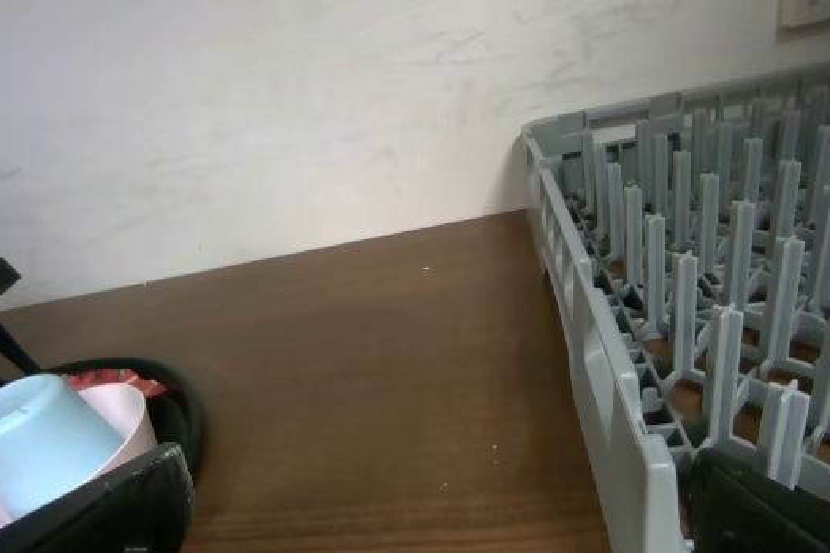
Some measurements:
**Question:** How far in front of the tool tip does the cup at (35, 438) sit along the approach axis, ignoring sideways offset? Answer in centimeters. Format: JSON
**Answer:** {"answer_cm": 16.0}

**Question:** How much left-right adjustment before the fingers are lined up with the cup at (35, 438)? Answer in centimeters. Format: JSON Positive means right.
**Answer:** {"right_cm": -23.3}

